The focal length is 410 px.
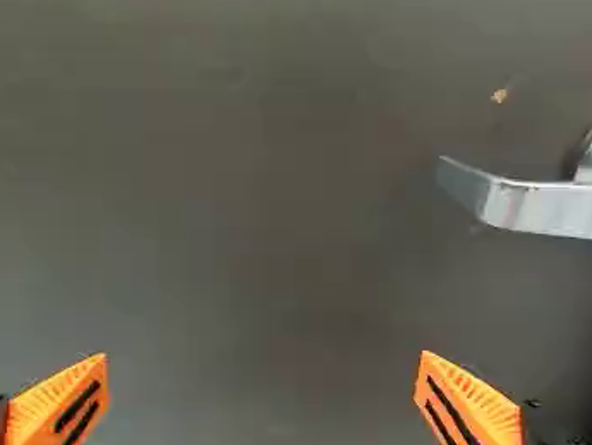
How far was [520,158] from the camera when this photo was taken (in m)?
0.252

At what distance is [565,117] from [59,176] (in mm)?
317

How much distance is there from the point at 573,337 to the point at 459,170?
16.9 cm

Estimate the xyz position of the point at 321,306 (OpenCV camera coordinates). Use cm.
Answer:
(1.9, 6.4, 30.5)

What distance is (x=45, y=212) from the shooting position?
29.2cm

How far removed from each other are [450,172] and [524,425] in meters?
0.144

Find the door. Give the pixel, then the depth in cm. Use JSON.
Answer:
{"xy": [258, 239], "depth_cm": 28.7}

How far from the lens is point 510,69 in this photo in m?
0.235

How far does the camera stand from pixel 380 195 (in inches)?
10.52

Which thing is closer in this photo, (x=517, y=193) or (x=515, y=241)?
(x=517, y=193)

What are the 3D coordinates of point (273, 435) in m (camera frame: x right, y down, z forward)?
(-0.021, 0.204, 0.368)

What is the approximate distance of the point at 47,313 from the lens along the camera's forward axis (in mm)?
333

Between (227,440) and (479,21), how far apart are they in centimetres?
38.6

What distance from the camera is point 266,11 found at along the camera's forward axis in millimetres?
233

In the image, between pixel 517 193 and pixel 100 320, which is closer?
pixel 517 193

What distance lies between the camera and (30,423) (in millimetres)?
115

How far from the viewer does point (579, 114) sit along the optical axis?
24.1 centimetres
